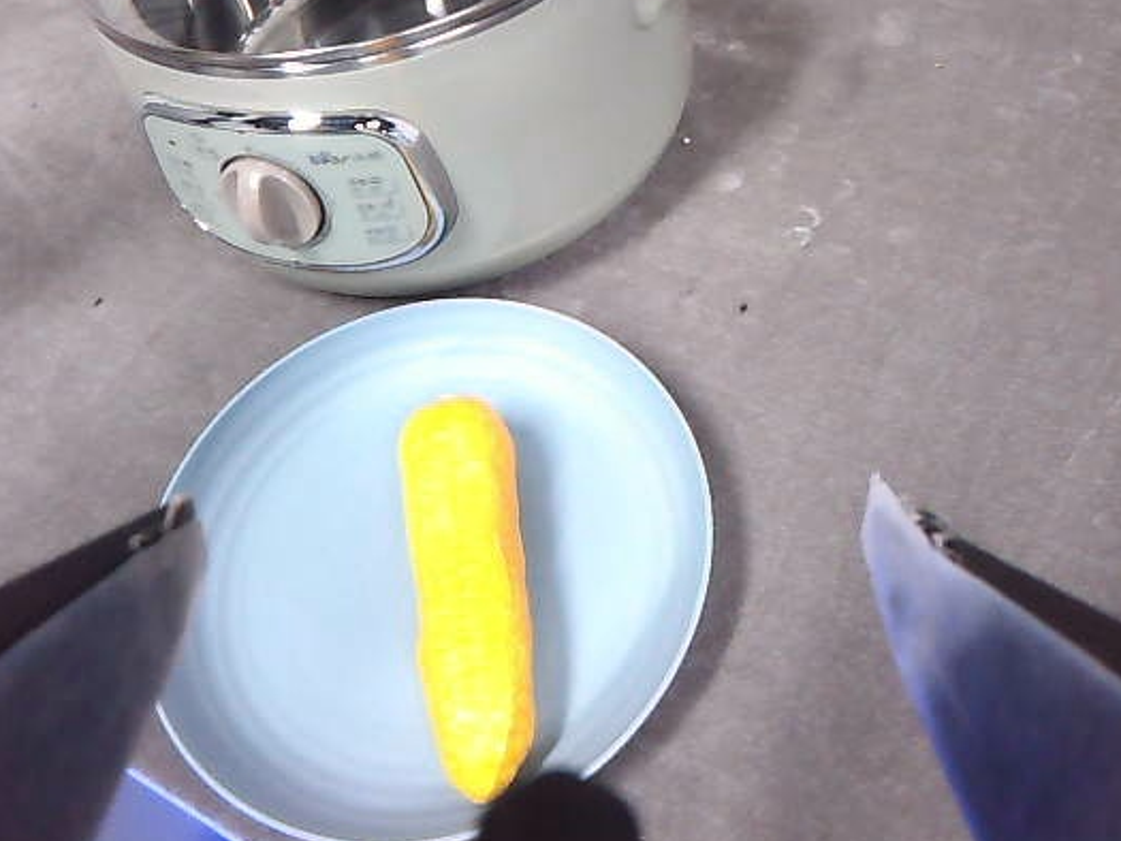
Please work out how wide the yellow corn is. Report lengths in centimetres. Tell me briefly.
Somewhere near 3 centimetres.
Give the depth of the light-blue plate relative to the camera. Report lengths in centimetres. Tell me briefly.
32 centimetres from the camera.
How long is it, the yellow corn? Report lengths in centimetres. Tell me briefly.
I'd guess 13 centimetres.
